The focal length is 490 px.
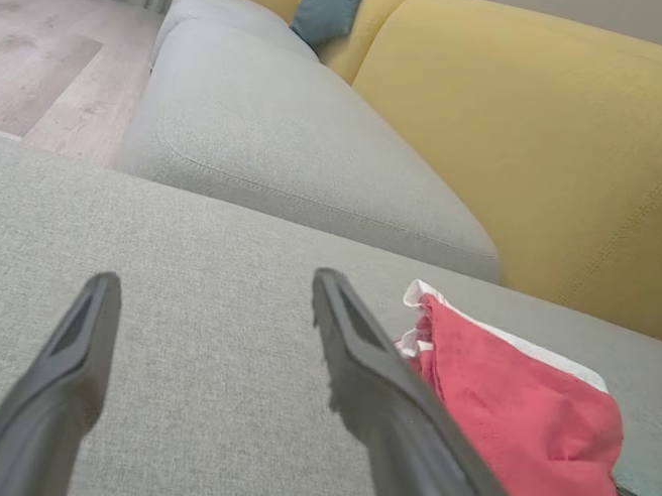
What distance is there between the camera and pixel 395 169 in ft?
2.685

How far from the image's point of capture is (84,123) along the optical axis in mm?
1296

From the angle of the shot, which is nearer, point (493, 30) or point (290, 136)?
point (290, 136)

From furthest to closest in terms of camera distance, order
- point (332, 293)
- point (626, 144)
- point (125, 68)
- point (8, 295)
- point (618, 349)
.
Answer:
point (125, 68) → point (626, 144) → point (618, 349) → point (8, 295) → point (332, 293)

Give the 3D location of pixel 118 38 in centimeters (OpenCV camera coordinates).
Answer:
(-102.8, -104.1, 225.8)

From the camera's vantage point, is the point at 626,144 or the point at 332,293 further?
the point at 626,144

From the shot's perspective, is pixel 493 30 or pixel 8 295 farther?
pixel 493 30

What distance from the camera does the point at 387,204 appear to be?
2.329ft

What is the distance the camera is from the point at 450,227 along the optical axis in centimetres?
76.0

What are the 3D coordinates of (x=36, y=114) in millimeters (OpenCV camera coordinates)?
(-799, -373, 1216)

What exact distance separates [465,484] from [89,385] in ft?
0.182

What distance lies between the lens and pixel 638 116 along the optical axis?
0.744 m

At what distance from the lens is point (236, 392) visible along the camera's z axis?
0.811 feet

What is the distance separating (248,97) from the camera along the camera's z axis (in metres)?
0.799

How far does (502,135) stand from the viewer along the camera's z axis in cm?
95.6

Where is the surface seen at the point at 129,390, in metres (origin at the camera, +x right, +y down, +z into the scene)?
(-0.092, 0.067, 0.216)

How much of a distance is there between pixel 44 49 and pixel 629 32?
1.796 m

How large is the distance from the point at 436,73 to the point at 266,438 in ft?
3.738

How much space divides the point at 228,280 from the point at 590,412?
0.220m

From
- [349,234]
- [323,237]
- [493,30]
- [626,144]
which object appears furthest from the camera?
[493,30]

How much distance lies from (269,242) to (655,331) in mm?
668

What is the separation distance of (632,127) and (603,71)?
0.133 metres

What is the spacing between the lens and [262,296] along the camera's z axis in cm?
32.5
